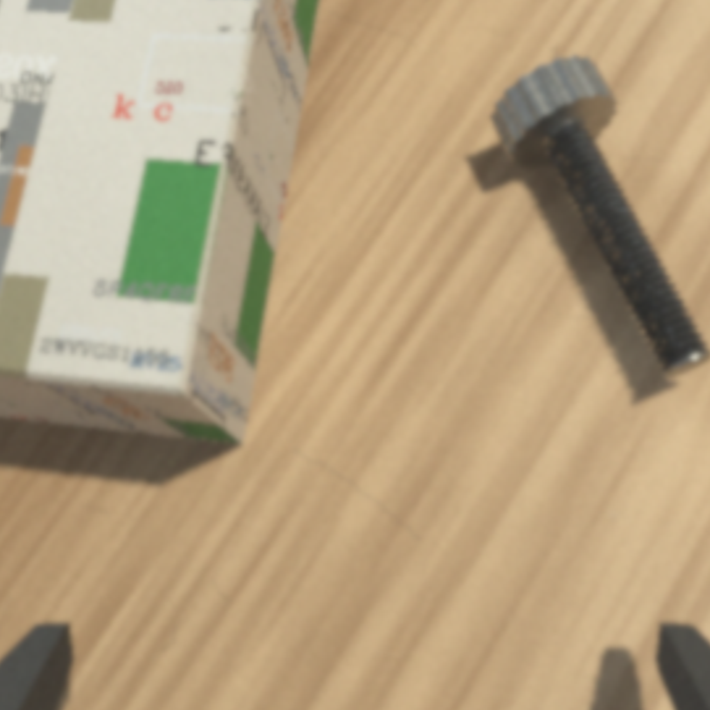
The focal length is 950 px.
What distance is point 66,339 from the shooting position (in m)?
0.13

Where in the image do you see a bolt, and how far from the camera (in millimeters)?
(564, 129), 153 millimeters

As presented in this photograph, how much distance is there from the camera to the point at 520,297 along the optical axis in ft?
0.52

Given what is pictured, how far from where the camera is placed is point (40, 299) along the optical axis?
13.3 centimetres

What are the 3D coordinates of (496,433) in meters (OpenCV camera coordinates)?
(0.023, 0.013, 0.153)

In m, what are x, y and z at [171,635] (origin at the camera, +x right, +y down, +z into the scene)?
(-0.029, 0.044, 0.151)

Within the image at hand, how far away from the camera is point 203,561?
15.4 cm

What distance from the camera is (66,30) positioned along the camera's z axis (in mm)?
146

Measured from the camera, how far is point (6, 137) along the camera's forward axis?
0.464 ft

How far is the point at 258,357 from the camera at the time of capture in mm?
161

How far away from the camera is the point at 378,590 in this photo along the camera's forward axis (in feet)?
0.49
